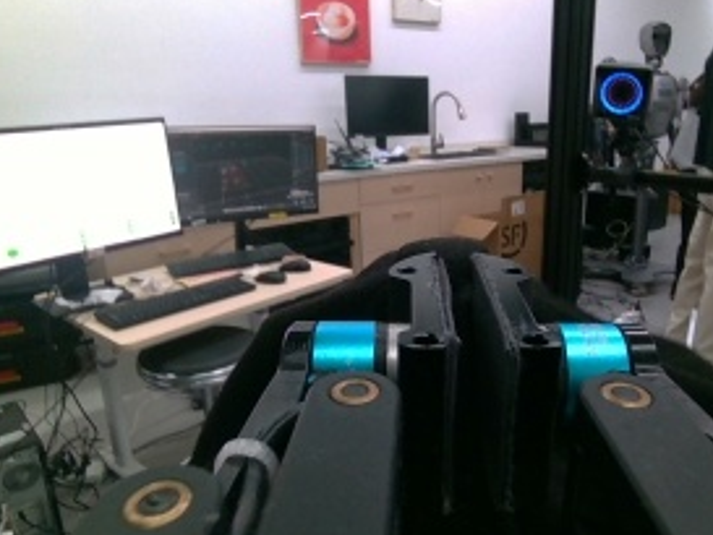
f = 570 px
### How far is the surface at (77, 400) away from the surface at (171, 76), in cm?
157.3 cm

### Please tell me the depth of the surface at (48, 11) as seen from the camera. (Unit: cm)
256.8 cm

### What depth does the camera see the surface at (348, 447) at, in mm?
60 mm

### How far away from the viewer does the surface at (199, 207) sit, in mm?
1947 mm

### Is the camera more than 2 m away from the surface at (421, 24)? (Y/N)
Y

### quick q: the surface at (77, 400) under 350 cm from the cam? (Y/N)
Y

